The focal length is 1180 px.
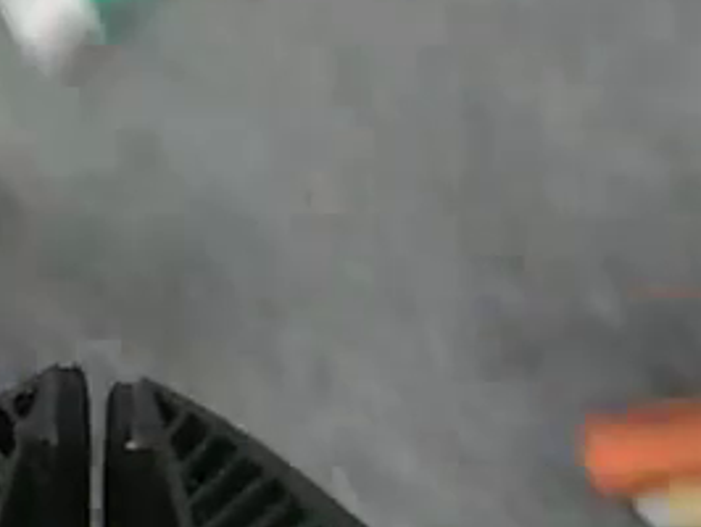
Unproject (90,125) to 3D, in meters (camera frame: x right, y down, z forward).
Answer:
(-0.070, -0.038, 0.317)

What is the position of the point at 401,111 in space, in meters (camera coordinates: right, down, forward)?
(0.014, -0.040, 0.318)

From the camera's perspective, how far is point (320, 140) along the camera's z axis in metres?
0.315

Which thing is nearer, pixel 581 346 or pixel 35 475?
pixel 35 475

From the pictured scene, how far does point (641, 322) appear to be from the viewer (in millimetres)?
299

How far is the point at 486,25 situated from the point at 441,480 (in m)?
0.124

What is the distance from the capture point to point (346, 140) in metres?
0.315

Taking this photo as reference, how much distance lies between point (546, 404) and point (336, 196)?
0.073 metres

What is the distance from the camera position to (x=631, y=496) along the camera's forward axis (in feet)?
0.935

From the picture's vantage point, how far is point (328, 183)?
310mm

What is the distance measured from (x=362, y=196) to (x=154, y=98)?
0.063 meters

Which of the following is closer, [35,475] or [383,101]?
[35,475]

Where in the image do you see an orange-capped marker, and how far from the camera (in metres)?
(691, 443), 0.283 metres

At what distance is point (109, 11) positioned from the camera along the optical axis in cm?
33.0

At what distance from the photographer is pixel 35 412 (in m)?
0.119

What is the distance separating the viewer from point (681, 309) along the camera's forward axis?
30.0 cm

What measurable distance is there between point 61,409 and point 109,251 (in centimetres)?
18.6
